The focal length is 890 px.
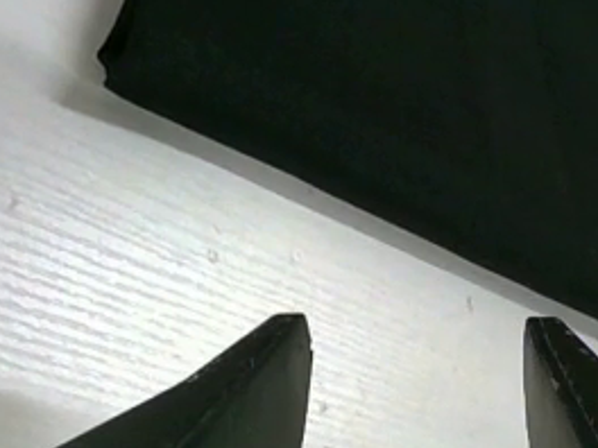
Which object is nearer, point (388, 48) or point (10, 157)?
point (10, 157)

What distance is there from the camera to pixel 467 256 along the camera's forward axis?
0.867 ft

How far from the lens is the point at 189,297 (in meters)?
0.22

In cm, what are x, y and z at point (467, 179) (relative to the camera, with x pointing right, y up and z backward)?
(5.0, 1.3, -25.9)

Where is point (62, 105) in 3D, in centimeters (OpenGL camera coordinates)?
(-5.2, 2.7, -21.2)

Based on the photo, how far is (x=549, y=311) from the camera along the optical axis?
29.3 cm

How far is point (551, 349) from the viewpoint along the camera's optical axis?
0.12 meters

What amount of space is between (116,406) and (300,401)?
0.08 m

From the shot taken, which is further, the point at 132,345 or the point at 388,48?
the point at 388,48

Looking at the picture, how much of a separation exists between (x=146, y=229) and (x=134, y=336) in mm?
25

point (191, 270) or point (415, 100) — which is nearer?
point (191, 270)

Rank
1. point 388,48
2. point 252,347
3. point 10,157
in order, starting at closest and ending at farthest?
point 252,347 → point 10,157 → point 388,48

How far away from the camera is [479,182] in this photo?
0.857ft

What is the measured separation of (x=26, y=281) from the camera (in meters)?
0.20

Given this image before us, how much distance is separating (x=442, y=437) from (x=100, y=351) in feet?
0.34

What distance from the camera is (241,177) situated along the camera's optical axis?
0.23 meters

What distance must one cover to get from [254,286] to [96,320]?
4.1 cm

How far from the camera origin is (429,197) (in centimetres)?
24.9

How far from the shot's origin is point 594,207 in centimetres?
29.1

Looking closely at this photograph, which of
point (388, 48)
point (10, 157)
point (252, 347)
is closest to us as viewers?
point (252, 347)

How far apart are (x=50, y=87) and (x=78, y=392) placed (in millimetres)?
68

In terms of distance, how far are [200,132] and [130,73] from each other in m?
0.02

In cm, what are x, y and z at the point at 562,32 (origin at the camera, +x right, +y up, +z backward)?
(9.1, 6.7, -29.8)
